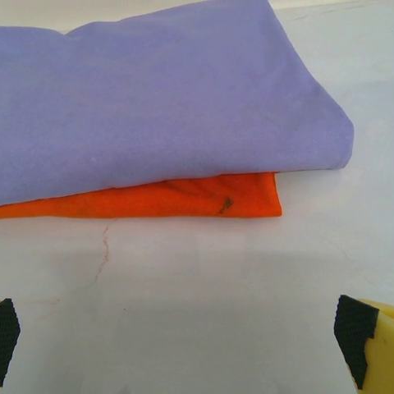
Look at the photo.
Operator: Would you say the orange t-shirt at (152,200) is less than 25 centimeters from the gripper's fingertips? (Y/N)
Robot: Y
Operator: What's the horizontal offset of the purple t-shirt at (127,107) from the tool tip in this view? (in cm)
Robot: 3 to the left
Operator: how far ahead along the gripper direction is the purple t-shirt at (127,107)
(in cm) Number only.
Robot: 15
